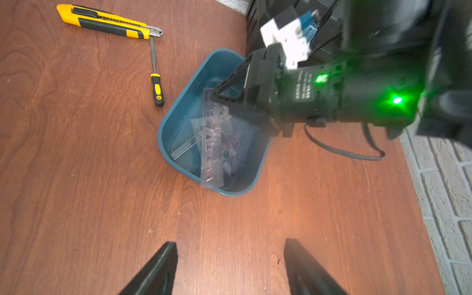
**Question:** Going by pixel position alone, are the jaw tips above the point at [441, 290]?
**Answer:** Yes.

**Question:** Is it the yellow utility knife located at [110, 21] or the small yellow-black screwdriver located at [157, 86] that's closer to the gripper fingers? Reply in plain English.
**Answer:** Measured against the yellow utility knife located at [110, 21] and the small yellow-black screwdriver located at [157, 86], the gripper tips sit closer to the small yellow-black screwdriver.

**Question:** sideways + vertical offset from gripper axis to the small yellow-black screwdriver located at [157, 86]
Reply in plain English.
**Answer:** In the gripper frame, pointing the fingers straight at the small yellow-black screwdriver located at [157, 86] calls for a shift of 137 mm left and 49 mm up.

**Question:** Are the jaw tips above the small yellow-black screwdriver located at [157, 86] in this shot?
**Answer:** No.

